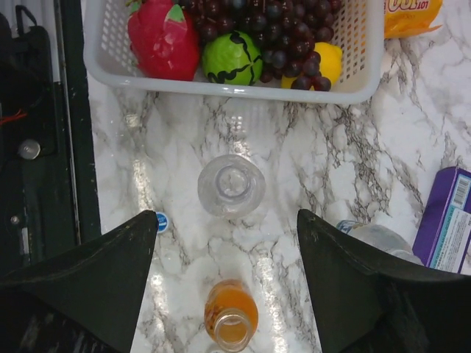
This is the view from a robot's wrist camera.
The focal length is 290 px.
Consider the purple box at (442, 240). Is the short orange bottle to its right or its left in the image? Left.
With respect to the picture, does the short orange bottle head down or up to reach the purple box at (442, 240)? Up.
Does a forward move of 0.063 m leave the gripper's fingertips short of the purple box at (442, 240)? Yes.
